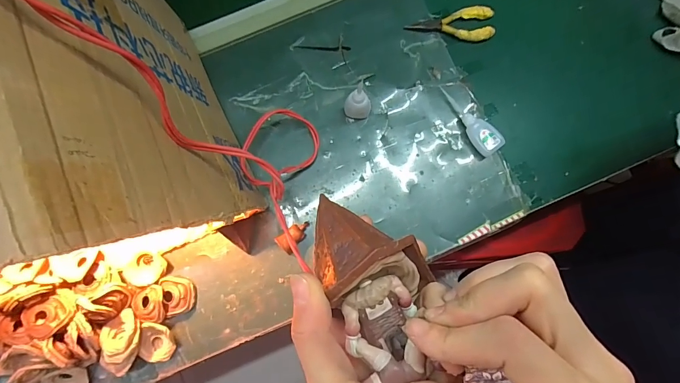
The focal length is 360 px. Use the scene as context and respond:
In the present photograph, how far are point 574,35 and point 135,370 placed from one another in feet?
2.52

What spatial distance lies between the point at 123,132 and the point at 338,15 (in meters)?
0.38

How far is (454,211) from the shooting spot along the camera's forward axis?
0.49 meters

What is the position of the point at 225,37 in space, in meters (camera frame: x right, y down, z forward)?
(-0.168, -0.225, 0.522)

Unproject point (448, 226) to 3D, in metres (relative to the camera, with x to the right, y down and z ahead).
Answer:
(0.150, 0.048, 0.493)

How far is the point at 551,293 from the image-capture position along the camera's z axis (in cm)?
13.8

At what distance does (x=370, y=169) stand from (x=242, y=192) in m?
0.18

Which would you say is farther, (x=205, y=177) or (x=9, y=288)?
(x=9, y=288)

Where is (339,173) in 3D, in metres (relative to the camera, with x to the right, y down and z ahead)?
(0.000, -0.025, 0.499)

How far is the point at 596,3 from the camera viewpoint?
526mm

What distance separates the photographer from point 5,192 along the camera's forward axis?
16.8 cm

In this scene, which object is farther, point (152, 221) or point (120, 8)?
point (120, 8)

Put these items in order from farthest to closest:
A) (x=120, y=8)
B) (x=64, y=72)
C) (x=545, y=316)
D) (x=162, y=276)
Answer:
(x=162, y=276)
(x=120, y=8)
(x=64, y=72)
(x=545, y=316)

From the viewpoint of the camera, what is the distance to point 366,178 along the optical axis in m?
0.50

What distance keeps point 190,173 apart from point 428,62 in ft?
1.22

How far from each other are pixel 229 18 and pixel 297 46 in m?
0.11

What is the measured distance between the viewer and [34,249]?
0.563ft

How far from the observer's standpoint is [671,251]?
0.47 meters

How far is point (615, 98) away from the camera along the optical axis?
0.52 meters

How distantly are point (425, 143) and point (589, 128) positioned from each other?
242 mm

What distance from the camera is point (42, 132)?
0.19 m

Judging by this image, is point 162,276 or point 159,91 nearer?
point 159,91

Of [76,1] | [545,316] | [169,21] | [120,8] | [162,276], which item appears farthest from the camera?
[162,276]
